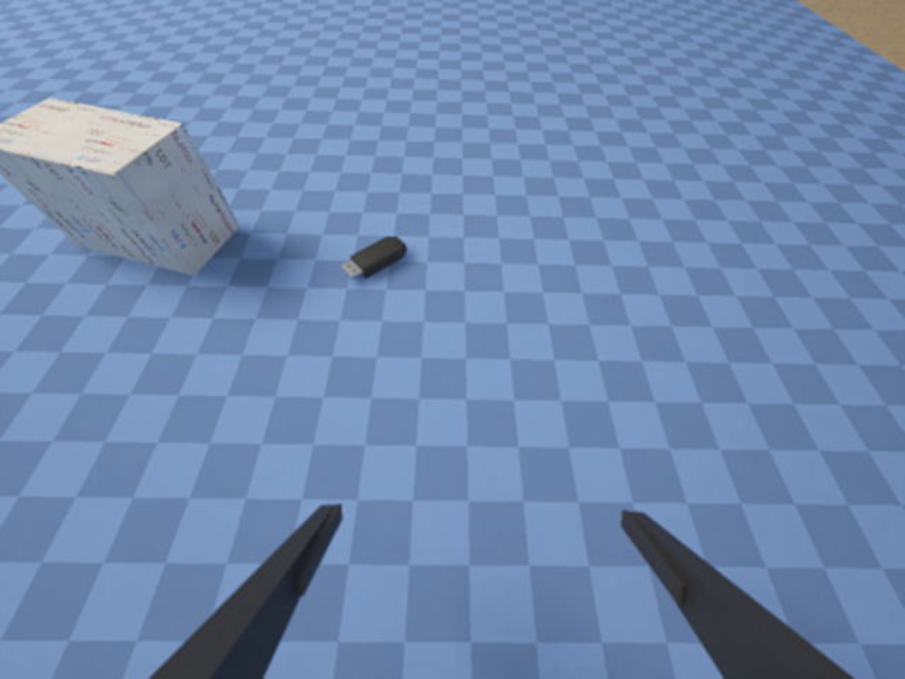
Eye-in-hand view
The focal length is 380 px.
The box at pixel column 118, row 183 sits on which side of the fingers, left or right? left
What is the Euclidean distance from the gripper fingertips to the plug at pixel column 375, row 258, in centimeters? 19.1 cm
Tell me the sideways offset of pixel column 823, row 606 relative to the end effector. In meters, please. 0.153 m to the right
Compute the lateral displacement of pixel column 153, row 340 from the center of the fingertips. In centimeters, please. 19.6 cm to the left
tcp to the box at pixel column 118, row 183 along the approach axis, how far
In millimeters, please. 93 mm
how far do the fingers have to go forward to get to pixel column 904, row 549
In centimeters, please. 5.1 cm
